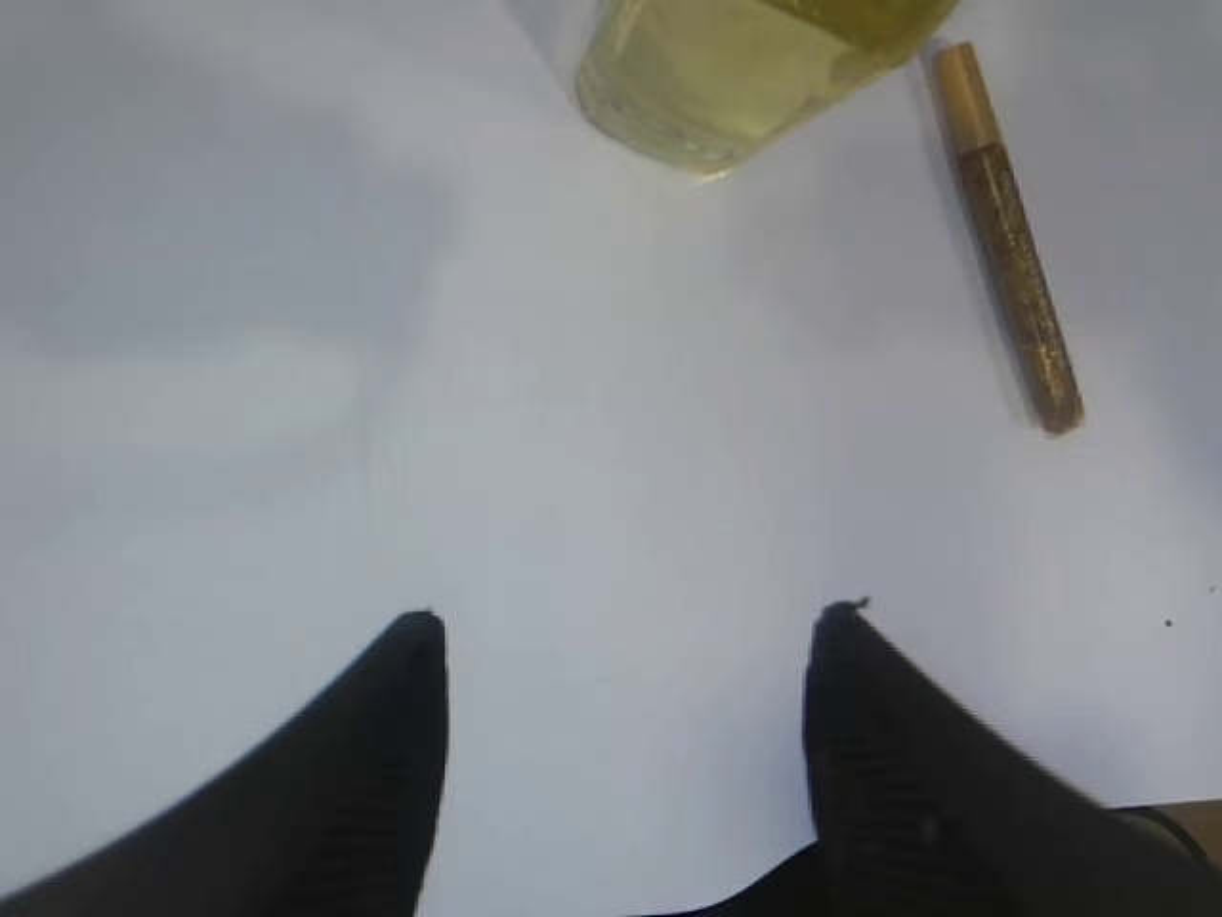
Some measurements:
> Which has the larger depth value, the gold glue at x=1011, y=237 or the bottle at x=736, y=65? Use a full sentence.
In terms of distance to the camera, between the gold glue at x=1011, y=237 and the bottle at x=736, y=65 the larger belongs to the gold glue.
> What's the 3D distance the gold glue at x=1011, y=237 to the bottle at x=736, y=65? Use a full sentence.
The real-world distance between the gold glue at x=1011, y=237 and the bottle at x=736, y=65 is approximately 150 millimeters.
